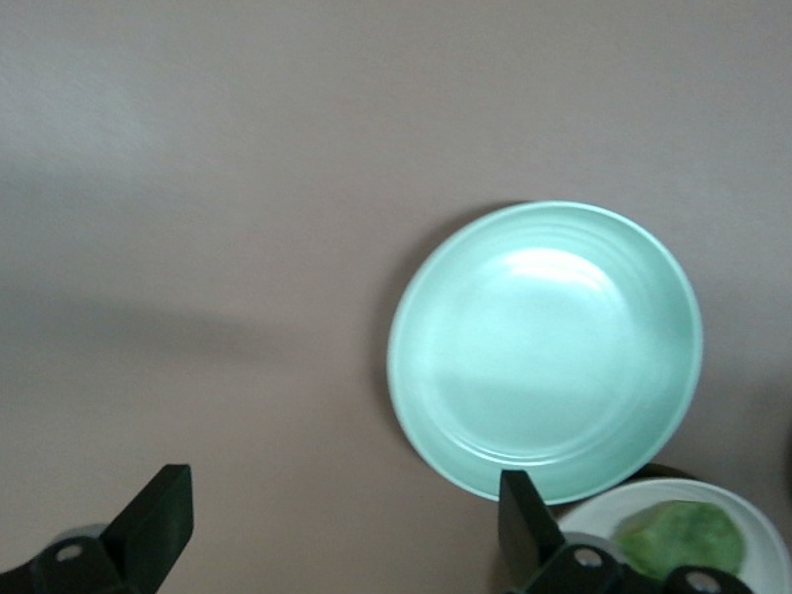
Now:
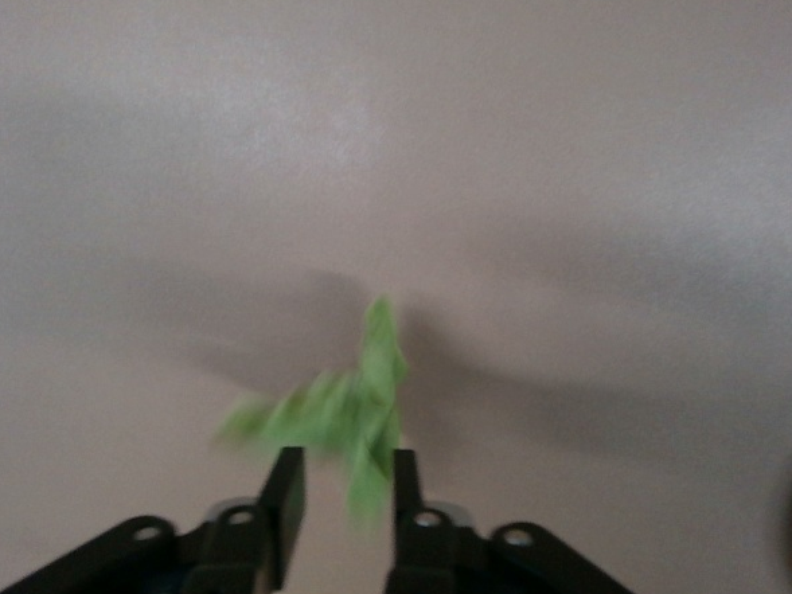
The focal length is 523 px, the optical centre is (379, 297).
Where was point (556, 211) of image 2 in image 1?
[131, 101]
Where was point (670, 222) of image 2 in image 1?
[227, 106]
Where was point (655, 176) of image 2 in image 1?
[207, 67]
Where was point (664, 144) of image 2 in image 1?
[210, 39]
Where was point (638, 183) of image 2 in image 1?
[194, 73]
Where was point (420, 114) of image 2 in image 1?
out of view
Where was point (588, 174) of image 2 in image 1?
[152, 67]
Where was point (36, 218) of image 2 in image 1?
out of view
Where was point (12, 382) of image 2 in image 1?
out of view
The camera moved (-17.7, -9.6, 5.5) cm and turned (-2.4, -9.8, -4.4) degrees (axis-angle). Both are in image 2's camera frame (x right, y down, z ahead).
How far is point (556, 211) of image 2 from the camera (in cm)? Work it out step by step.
In image 1: (131, 101)
Lens distortion: small
Without the rotation = (131, 101) rotated by (2.4, 9.8, 4.4) degrees = (246, 74)
Shift in x = 246 - 556 = -310 px
Pixels from centre = 246 - 379 = -133 px
Depth = (focal length × move right - pixels from centre × move ahead) / shift = (523 × (-17.7) - (-133) × 5.5) / (-310) = (-9257.1 - (-731.5)) / (-310) = -8525.6 / (-310) = 27.5 cm
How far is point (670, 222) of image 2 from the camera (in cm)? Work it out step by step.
In image 1: (227, 106)
Lens distortion: small
Without the rotation = (227, 106) rotated by (2.4, 9.8, 4.4) degrees = (334, 80)
Shift in x = 334 - 670 = -336 px
Pixels from centre = 334 - 379 = -45 px
Depth = (focal length × move right - pixels from centre × move ahead) / shift = (523 × (-17.7) - (-45) × 5.5) / (-336) = (-9257.1 - (-247.5)) / (-336) = -9009.6 / (-336) = 26.8 cm
